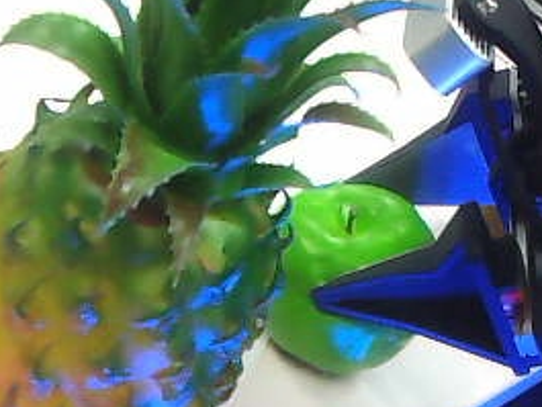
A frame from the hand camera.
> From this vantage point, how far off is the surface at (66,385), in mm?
about 256 millimeters
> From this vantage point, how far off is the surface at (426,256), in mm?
about 334 millimeters
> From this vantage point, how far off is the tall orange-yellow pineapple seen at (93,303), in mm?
about 247 millimeters
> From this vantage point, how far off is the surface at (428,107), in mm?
about 688 millimeters
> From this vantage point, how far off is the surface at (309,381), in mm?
about 406 millimeters
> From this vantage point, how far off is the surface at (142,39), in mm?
about 229 millimeters
